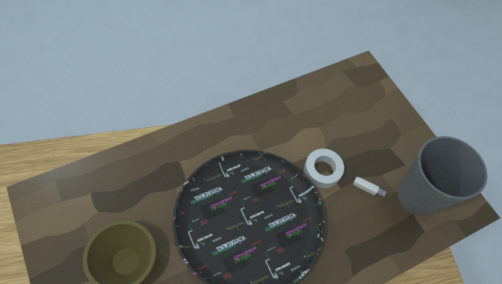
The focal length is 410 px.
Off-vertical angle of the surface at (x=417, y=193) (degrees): 7
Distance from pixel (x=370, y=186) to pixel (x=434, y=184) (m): 0.10
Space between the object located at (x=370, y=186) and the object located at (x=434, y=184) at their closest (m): 0.02
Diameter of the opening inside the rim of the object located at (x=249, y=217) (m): 0.20
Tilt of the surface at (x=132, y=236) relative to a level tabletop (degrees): 57
